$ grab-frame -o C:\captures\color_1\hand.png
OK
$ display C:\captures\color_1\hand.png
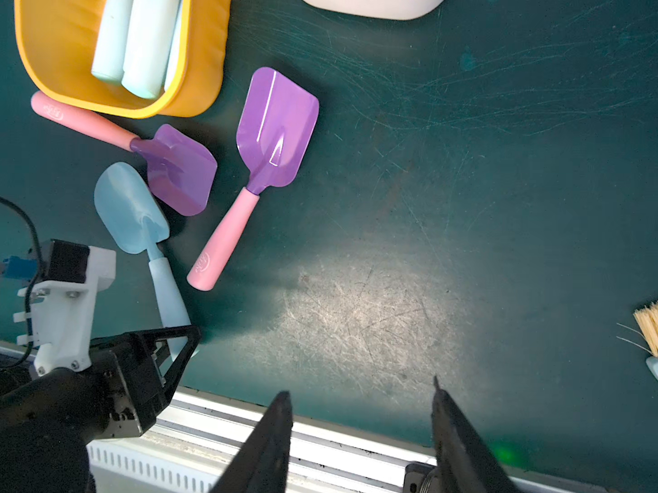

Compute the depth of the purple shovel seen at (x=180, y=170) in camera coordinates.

12.4 inches

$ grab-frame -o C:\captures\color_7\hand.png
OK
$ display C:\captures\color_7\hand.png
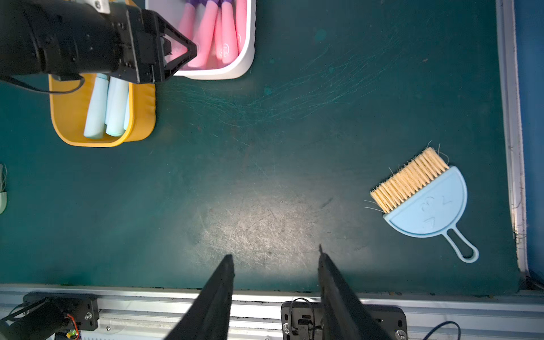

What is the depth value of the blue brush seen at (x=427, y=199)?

11.3 inches

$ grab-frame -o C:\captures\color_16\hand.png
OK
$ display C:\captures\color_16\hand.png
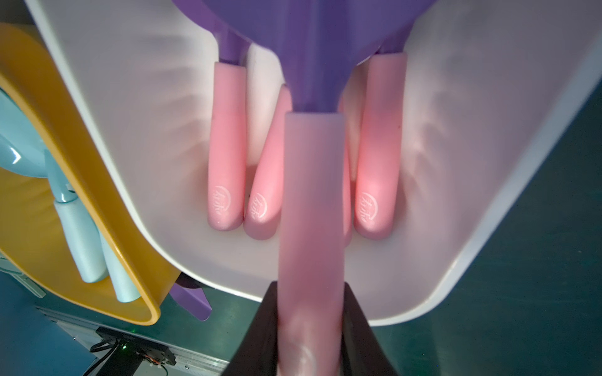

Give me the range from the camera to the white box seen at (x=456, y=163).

3.5 inches

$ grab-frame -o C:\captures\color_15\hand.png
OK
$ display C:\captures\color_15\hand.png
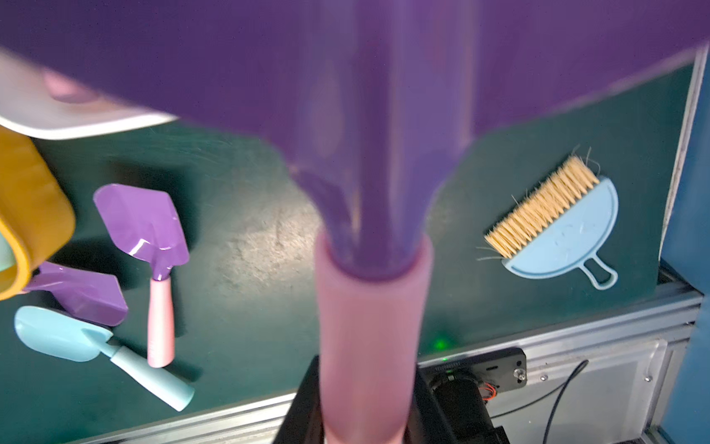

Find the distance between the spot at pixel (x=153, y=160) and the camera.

9.8 inches

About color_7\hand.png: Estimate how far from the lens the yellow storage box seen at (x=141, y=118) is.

12.6 inches

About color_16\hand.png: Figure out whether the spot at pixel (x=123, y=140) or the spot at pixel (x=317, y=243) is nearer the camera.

The spot at pixel (x=317, y=243)

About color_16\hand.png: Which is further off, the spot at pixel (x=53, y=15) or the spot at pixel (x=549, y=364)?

The spot at pixel (x=549, y=364)

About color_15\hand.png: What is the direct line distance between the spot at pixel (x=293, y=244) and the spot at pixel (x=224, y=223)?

2.8 inches

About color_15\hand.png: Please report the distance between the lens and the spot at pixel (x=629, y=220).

11.7 inches

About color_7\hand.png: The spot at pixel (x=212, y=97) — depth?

13.5 inches

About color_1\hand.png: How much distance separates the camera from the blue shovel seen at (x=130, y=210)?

13.4 inches

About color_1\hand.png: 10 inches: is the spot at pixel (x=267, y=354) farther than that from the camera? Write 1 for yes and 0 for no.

1

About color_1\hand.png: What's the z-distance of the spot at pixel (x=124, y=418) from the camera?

9.3 inches

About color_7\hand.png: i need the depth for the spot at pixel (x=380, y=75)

11.6 inches

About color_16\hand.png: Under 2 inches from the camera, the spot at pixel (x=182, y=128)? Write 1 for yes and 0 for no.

0

